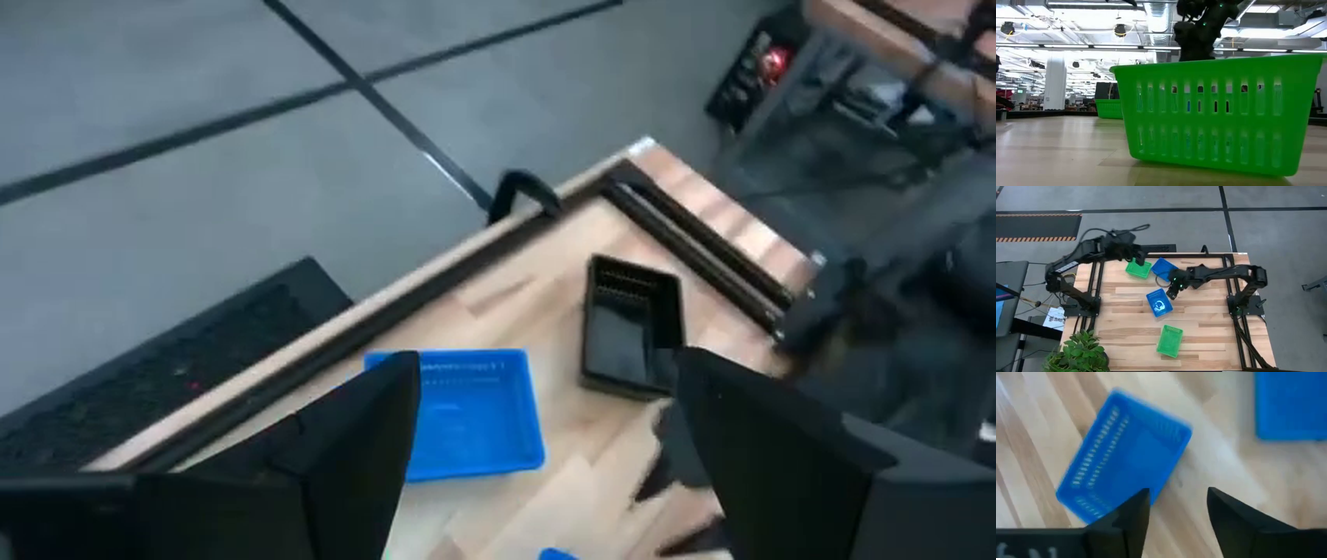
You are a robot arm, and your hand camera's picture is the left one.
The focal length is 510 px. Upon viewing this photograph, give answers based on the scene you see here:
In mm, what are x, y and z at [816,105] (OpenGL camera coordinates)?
(1678, 966, -2674)

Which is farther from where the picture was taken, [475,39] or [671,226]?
[475,39]

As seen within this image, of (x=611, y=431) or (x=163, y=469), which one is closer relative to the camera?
(x=163, y=469)

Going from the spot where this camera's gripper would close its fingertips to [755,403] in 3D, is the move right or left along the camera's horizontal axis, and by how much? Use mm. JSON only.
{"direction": "right", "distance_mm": 29}

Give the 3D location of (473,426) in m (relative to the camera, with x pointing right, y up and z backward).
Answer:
(-0.029, -0.139, -0.500)

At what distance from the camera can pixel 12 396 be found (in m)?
1.200

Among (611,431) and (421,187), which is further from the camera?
(421,187)

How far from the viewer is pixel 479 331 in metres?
0.576

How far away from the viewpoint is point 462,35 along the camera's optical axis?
2632mm

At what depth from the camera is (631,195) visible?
2.470 ft

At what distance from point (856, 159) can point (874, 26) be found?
127.5 cm

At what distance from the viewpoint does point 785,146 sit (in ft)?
8.183

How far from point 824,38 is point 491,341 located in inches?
68.30

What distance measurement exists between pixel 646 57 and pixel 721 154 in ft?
2.802

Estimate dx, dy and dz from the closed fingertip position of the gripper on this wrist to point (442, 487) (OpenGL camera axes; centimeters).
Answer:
(-6.6, -17.0, -36.0)

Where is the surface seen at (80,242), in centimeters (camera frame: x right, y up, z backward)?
(-124.3, 12.3, -146.5)

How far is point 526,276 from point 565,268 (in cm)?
5.8

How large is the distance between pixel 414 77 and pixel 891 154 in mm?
2493

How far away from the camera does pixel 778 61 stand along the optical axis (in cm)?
233.1

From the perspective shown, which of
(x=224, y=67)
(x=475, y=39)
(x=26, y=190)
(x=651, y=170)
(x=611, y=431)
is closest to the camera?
(x=611, y=431)

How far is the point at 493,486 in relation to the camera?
0.480 metres

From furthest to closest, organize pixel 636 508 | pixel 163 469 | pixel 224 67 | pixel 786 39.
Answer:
pixel 786 39
pixel 224 67
pixel 636 508
pixel 163 469

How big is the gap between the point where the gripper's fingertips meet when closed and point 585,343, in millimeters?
425

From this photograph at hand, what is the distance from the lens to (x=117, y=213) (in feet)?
5.075

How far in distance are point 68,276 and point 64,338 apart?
0.682 ft

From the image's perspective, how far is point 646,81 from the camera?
9.143 feet

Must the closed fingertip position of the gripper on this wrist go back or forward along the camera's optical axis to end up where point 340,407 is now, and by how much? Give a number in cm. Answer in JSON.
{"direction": "back", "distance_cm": 3.3}
